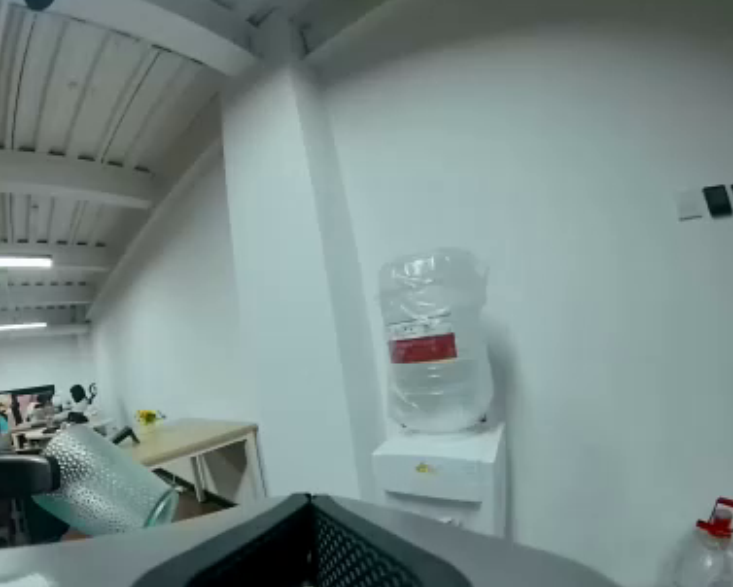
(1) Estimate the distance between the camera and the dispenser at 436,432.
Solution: about 2.3 feet
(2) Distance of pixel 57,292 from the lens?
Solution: about 10.6 feet
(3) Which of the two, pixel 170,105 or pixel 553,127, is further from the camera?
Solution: pixel 170,105
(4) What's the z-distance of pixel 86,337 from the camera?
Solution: about 12.8 feet
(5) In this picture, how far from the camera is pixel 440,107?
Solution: about 3.9 feet
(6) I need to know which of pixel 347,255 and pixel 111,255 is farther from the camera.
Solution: pixel 111,255
